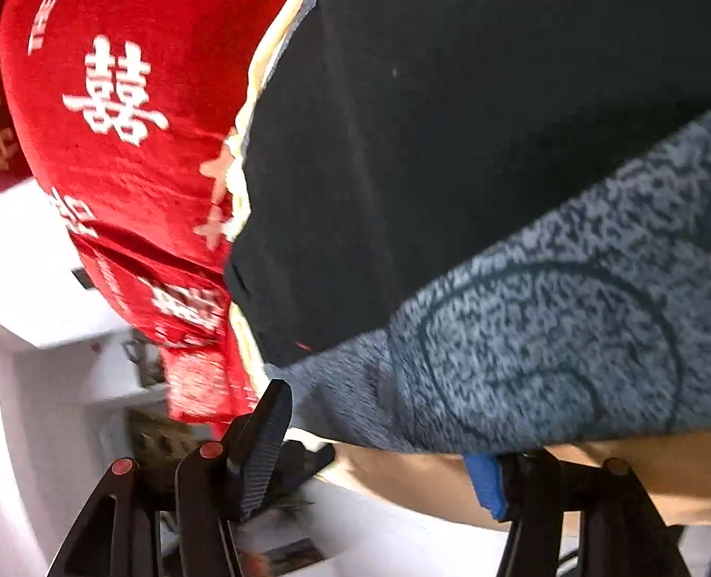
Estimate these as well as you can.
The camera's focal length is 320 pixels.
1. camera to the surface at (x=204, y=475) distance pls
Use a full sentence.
The range from the camera to the surface at (x=204, y=475) is 63 millimetres.
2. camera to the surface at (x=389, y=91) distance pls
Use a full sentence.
The range from the camera to the surface at (x=389, y=91) is 79 millimetres.
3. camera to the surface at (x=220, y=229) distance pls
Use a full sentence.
The range from the camera to the surface at (x=220, y=229) is 648 millimetres.
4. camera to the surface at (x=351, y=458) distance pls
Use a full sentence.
The range from the camera to the surface at (x=351, y=458) is 205 millimetres.
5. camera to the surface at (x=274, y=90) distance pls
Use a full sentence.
The range from the camera to the surface at (x=274, y=90) is 221 millimetres.
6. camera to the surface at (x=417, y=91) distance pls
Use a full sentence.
The range from the camera to the surface at (x=417, y=91) is 69 millimetres.
